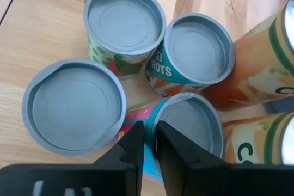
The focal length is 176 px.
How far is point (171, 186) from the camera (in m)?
0.079
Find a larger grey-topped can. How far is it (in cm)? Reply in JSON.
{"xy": [73, 110], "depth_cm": 11.6}
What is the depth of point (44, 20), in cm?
17.9
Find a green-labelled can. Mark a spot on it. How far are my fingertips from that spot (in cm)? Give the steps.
Where the fingertips would meet: at (153, 128), depth ≈ 10.9 cm
Green-labelled can: at (123, 26), depth ≈ 13.7 cm
Ahead = object depth - fingertip depth = 13.7 - 10.9 = 2.8 cm
Right of the fingertips ≈ -2.1 cm
Down from the fingertips ≈ -7.5 cm
Total distance = √(ahead² + right² + down²) = √(2.8² + (-2.1)² + (-7.5)²) = 8.3 cm
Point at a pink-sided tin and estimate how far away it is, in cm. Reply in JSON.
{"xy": [188, 128], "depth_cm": 12.3}
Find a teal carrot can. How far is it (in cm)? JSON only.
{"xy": [197, 50], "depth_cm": 14.7}
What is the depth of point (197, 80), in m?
0.136
